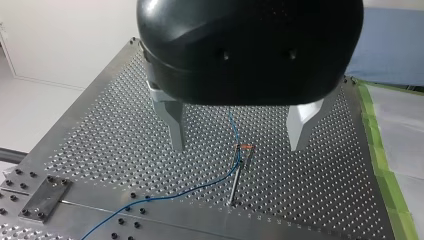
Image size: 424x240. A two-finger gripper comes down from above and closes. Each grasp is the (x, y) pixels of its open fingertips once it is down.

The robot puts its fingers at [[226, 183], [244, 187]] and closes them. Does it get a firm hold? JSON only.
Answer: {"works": true}

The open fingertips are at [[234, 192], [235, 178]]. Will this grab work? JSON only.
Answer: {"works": false, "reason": "too_narrow"}

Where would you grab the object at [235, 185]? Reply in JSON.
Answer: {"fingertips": [[228, 182], [242, 185]]}

